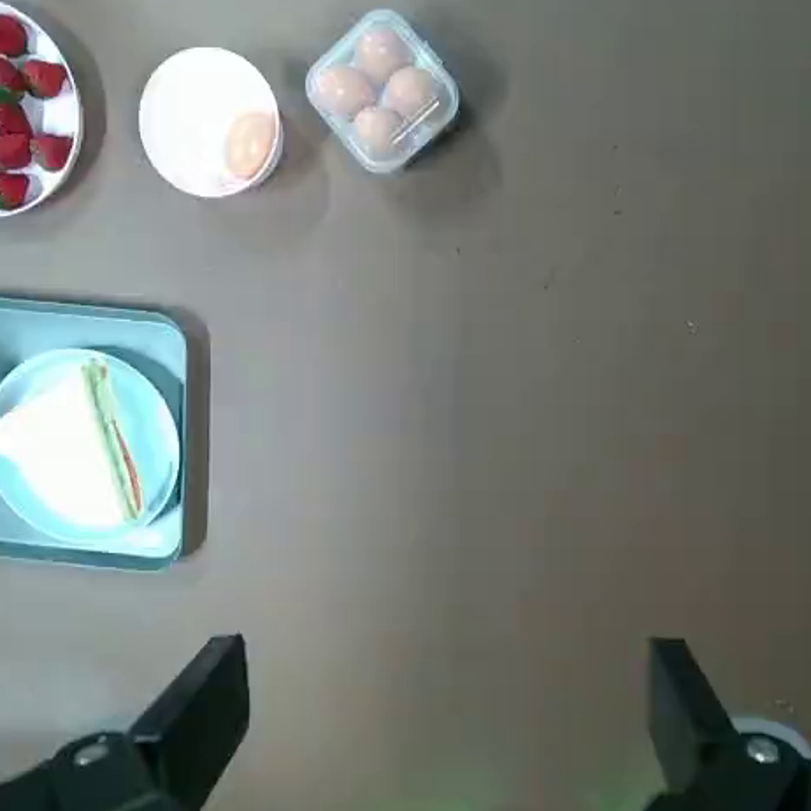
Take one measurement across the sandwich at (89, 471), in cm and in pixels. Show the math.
Physical size: about 13.5 cm
Endpoints: (38, 395), (125, 524)
Apparent size = sqrt((125 - 38)^2 + (524 - 395)^2) = 156 px
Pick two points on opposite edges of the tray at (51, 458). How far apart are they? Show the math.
Physical size: about 25.0 cm
Endpoints: (44, 558), (64, 305)
Apparent size = sqrt((64 - 44)^2 + (558 - 305)^2) = 254 px
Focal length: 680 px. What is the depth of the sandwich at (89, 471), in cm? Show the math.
Distance from the camera = focal length * physical size / apparent size = 680 * 13.5 / 156 = 58.8 cm
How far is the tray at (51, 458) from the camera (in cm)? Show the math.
Distance from the camera = focal length * physical size / apparent size = 680 * 25.0 / 254 = 66.9 cm
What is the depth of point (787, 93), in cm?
57.9
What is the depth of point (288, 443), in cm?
64.3
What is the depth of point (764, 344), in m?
0.611
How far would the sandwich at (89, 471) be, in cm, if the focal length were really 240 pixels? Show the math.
Distance from the camera = focal length * physical size / apparent size = 240 * 13.5 / 156 = 20.8 cm
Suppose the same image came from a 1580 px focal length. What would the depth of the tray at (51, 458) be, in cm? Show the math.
Distance from the camera = focal length * physical size / apparent size = 1580 * 25.0 / 254 = 155.5 cm
